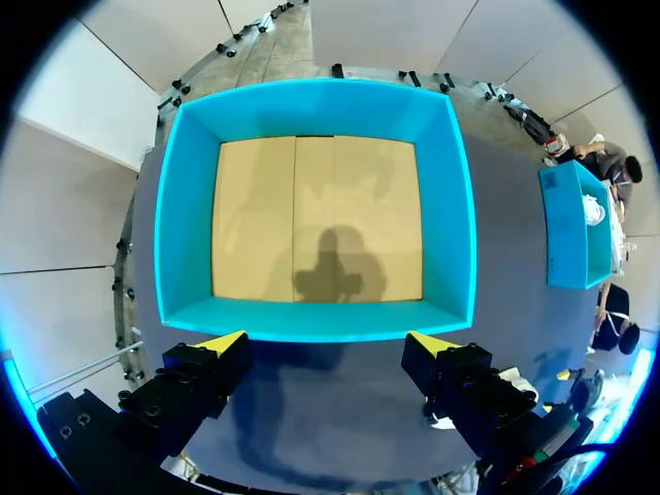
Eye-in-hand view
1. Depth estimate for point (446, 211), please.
The depth is 260 mm.
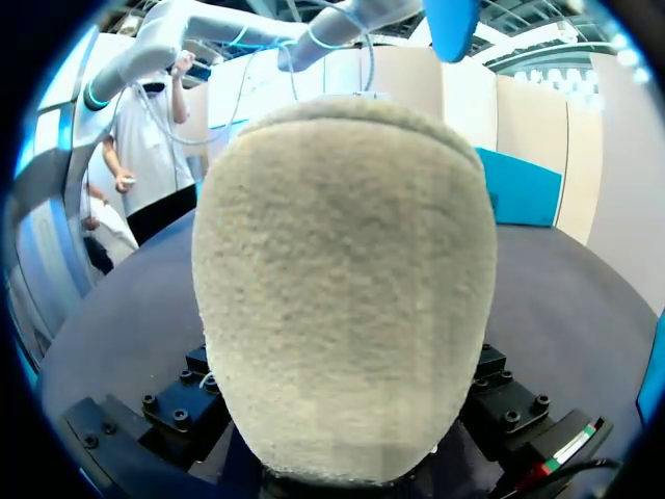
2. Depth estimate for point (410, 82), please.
The depth is 1286 mm.
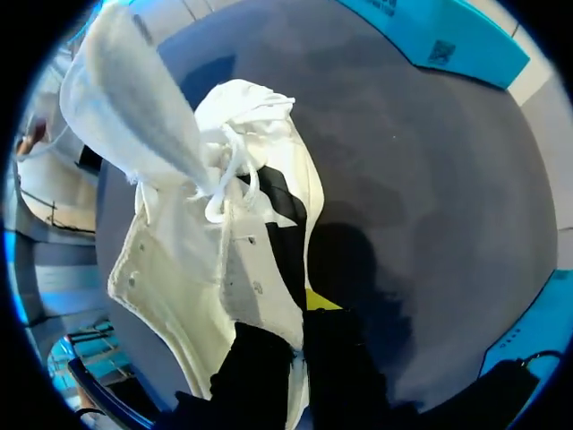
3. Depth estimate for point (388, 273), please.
The depth is 146 mm.
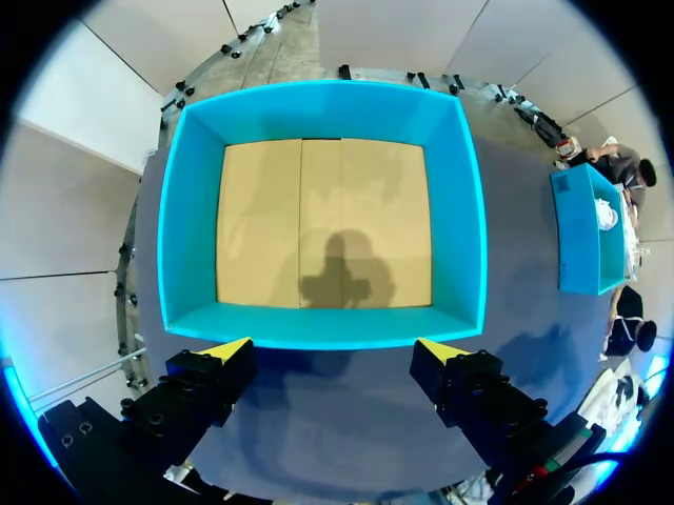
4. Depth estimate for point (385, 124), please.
The depth is 290 mm.
